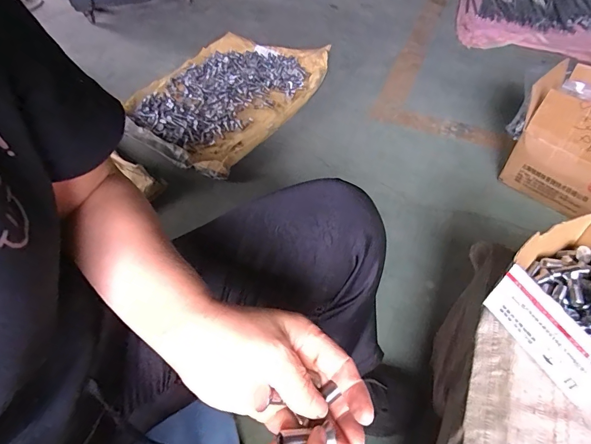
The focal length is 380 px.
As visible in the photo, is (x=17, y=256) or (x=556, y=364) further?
(x=556, y=364)

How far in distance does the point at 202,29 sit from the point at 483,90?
136.6 centimetres

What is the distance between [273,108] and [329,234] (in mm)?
983

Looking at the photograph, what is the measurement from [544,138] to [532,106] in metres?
0.082

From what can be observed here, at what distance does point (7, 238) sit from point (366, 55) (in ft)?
5.490

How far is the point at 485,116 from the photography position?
1269mm

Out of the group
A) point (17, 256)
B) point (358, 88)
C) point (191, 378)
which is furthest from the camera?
point (358, 88)

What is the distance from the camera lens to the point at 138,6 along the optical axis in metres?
1.857

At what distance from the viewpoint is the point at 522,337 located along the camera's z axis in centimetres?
39.8

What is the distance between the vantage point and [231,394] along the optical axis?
24.6 centimetres

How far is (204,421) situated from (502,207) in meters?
0.856

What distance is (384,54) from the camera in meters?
1.629

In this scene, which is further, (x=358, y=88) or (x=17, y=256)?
(x=358, y=88)

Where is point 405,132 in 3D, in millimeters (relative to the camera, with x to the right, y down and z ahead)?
(355, -289, 1200)

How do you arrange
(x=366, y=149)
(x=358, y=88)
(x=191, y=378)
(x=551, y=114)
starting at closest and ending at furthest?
1. (x=191, y=378)
2. (x=551, y=114)
3. (x=366, y=149)
4. (x=358, y=88)

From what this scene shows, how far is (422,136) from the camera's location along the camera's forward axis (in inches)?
46.78

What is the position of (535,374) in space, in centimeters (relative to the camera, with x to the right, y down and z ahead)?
(24.6, 15.6, 38.5)

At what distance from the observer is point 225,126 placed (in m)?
1.177

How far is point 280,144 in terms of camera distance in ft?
3.699

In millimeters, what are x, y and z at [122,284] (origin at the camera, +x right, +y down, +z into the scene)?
(-128, 46, 289)

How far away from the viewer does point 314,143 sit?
1.140 meters

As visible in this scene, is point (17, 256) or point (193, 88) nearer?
point (17, 256)

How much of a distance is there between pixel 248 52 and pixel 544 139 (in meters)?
1.103
